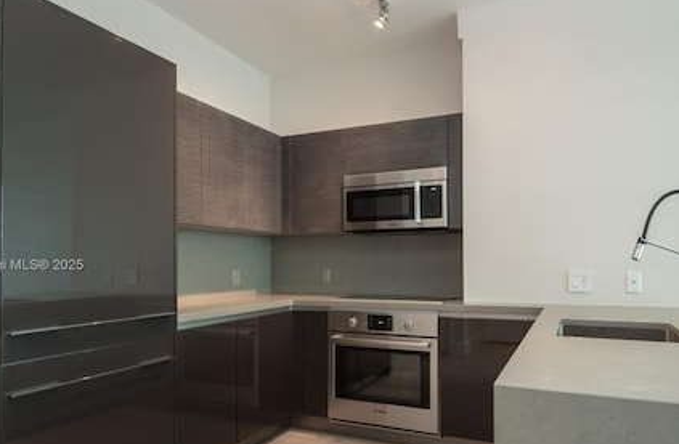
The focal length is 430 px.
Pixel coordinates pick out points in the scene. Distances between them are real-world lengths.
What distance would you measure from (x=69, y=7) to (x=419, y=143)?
195 centimetres

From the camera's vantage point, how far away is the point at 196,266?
3.03 meters

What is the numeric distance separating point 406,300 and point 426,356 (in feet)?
1.32

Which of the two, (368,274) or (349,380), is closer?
(349,380)

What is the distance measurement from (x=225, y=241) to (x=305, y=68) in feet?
5.03

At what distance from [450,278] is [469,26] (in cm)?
160

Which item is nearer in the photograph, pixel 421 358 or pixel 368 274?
pixel 421 358

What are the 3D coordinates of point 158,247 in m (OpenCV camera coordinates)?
(-0.79, 0.13, 2.02)

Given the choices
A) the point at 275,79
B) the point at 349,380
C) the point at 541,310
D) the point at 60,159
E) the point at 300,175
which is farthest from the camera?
the point at 275,79

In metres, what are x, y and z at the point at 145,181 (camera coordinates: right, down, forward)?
(-0.82, -0.16, 2.00)

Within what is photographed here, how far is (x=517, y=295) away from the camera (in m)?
2.32

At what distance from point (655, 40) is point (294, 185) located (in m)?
2.35

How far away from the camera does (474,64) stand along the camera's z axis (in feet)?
8.53

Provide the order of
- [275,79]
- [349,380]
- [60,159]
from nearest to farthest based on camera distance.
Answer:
[60,159] < [349,380] < [275,79]

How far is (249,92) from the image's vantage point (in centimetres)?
362

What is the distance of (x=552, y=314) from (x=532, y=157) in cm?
98

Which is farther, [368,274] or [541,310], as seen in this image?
[368,274]

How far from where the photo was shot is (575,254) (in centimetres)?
221

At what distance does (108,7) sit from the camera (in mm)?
2602

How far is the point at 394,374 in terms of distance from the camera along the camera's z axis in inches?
99.0

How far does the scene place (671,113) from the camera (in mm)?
2083

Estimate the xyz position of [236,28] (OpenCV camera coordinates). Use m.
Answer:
(-0.64, -1.25, 3.05)

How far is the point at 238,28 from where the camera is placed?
305cm
